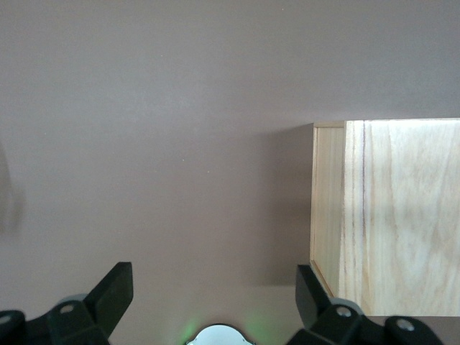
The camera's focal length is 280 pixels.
With 630 mm more along my pointing direction, would I still be short of the block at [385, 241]? Yes or no?
=> no
State the lateral offset of the block with respect to the gripper tips.
=> From here, 269 mm to the right.
